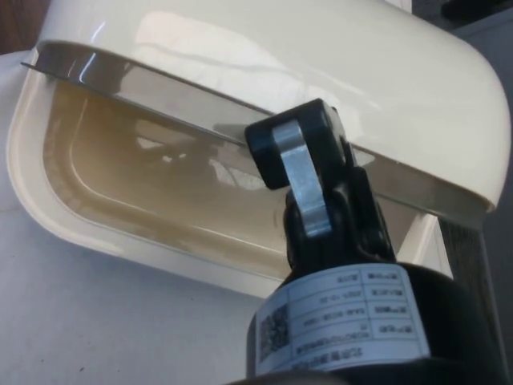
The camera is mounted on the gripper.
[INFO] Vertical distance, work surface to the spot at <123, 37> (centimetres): 24
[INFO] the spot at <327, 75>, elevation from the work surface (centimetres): 24
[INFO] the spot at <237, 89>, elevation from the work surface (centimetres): 24
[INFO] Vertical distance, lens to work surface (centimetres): 50
